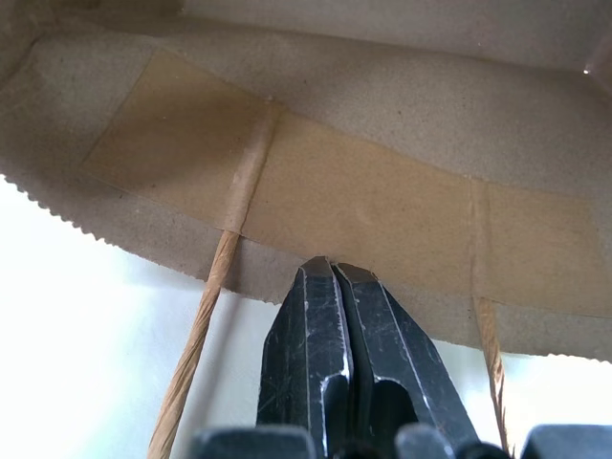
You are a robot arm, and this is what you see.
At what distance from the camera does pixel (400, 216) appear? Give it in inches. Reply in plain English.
The depth of pixel (400, 216) is 4.5 in.
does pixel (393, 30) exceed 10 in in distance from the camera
No.
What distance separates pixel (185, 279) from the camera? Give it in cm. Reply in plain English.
The z-distance from the camera to pixel (185, 279) is 10.6 cm.
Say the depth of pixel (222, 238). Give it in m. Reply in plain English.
The camera sees pixel (222, 238) at a depth of 0.105 m.
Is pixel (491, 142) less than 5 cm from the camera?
No.
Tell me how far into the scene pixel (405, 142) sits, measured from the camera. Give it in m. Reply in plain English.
The distance from the camera to pixel (405, 142) is 0.128 m.
